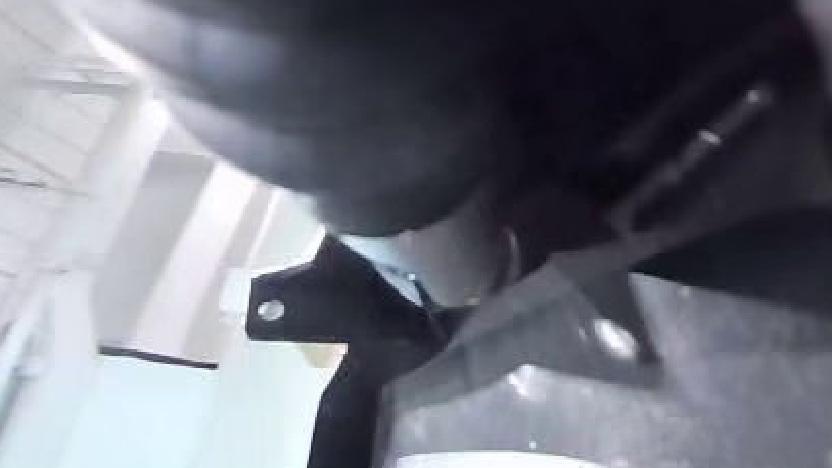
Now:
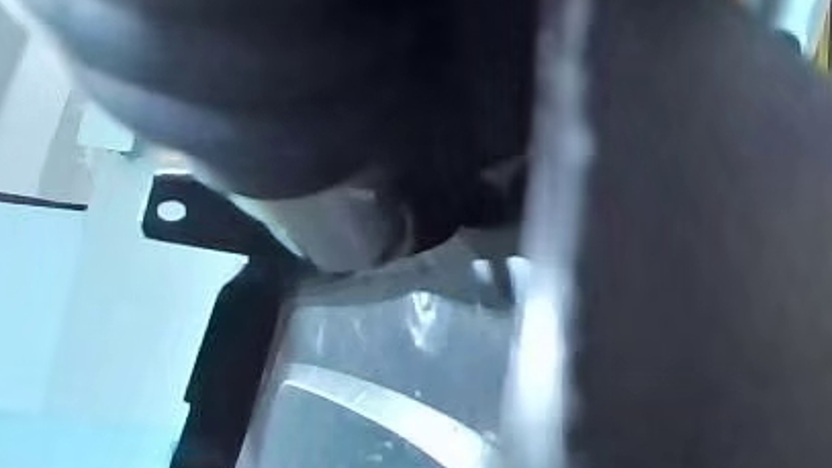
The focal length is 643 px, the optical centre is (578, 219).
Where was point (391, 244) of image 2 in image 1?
on the gripper
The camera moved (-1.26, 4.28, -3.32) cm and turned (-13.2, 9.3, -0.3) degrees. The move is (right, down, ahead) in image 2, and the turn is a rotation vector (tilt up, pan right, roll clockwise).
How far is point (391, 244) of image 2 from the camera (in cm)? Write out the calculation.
Same point in image 1: it moves with the camera, so can't triangulate
Depth by eye ≈ 9.5 cm
